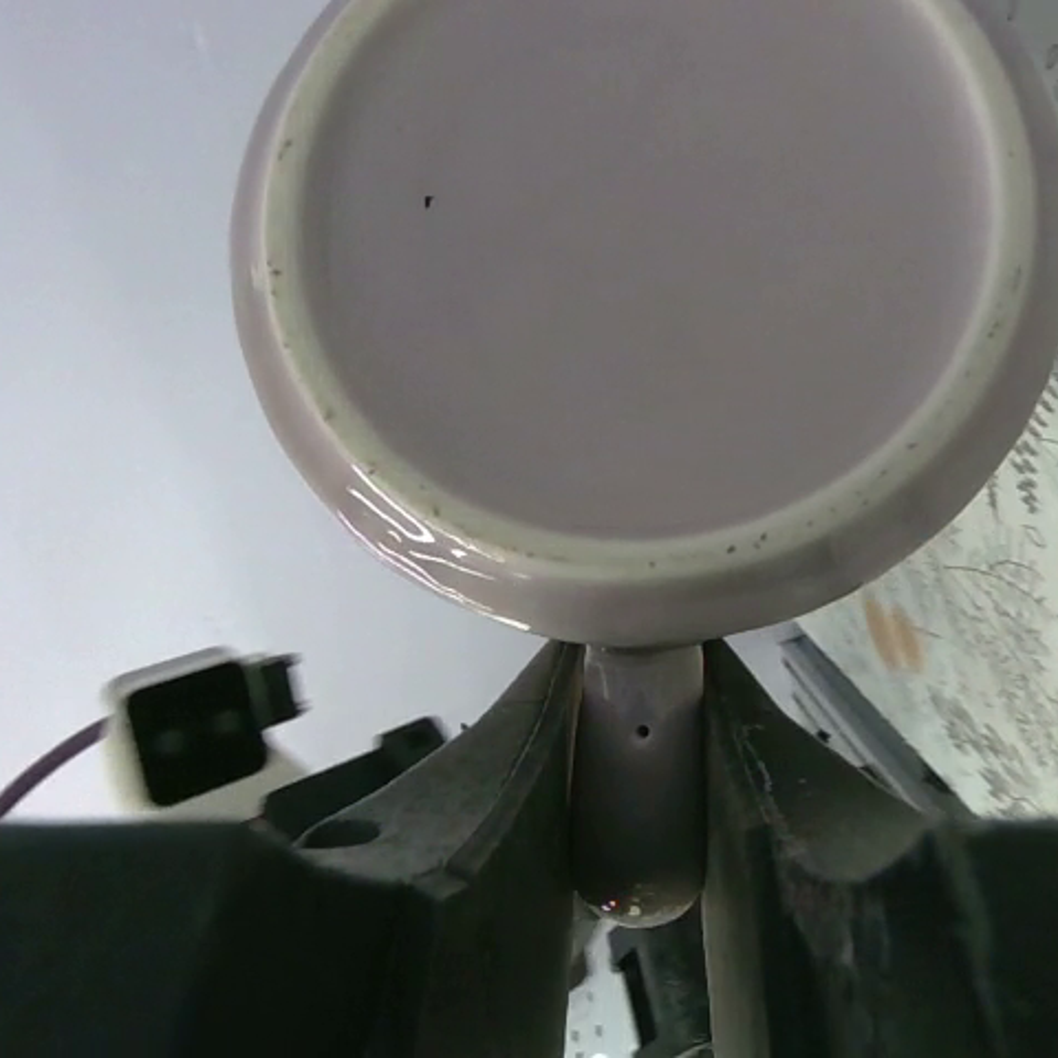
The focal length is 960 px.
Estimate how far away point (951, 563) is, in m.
0.30
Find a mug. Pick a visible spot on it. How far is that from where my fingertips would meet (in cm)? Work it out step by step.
Where the fingertips would meet: at (641, 657), depth ≈ 14.9 cm
Mug: at (660, 243), depth ≈ 11.3 cm
Ahead = object depth − fingertip depth = 11.3 − 14.9 = -3.6 cm
Right of the fingertips ≈ 0.2 cm
Down from the fingertips ≈ -5.3 cm
Total distance = √(ahead² + right² + down²) = √((-3.6)² + 0.2² + (-5.3)²) = 6.4 cm
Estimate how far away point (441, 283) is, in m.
0.11
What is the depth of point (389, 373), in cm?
11.3
